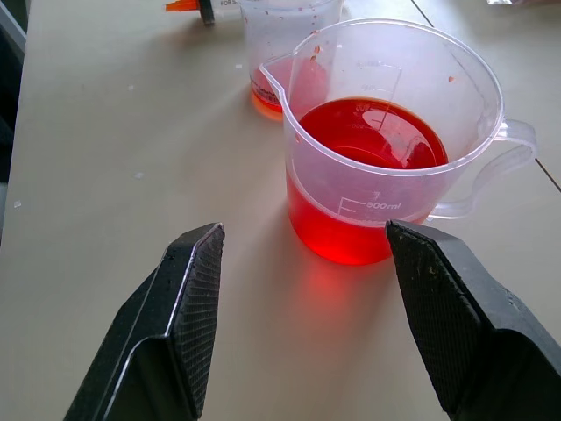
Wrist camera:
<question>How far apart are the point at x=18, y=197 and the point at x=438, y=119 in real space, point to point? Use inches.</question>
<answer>About 11.2 in.</answer>
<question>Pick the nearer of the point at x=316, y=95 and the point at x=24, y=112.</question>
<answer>The point at x=316, y=95.</answer>
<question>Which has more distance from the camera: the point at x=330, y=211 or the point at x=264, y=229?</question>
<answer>The point at x=264, y=229.</answer>
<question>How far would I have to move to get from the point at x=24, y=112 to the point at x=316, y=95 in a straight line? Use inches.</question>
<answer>About 10.1 in.</answer>
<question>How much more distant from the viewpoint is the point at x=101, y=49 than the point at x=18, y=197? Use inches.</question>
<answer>About 3.0 in.</answer>
